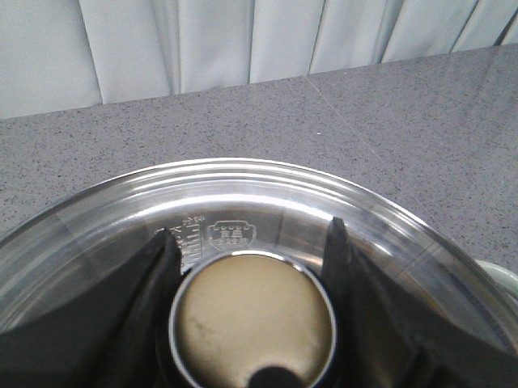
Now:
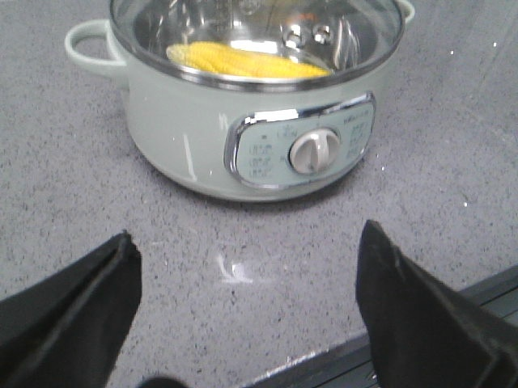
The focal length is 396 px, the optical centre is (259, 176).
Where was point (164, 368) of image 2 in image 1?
out of view
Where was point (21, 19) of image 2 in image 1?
out of view
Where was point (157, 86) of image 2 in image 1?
out of view
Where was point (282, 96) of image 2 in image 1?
out of view
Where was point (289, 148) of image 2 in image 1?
out of view
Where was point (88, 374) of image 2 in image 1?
on the gripper
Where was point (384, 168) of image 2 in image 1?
out of view
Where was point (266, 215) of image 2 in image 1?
out of view
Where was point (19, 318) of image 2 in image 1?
on the gripper
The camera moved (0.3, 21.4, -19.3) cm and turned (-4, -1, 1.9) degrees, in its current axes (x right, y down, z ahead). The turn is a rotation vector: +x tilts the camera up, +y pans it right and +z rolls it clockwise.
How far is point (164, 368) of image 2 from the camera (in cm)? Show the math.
In image 1: out of view, so can't triangulate
Estimated depth ≈ 26.3 cm
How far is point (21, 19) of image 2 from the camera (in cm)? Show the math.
In image 1: out of view, so can't triangulate
Estimated depth ≈ 57.1 cm
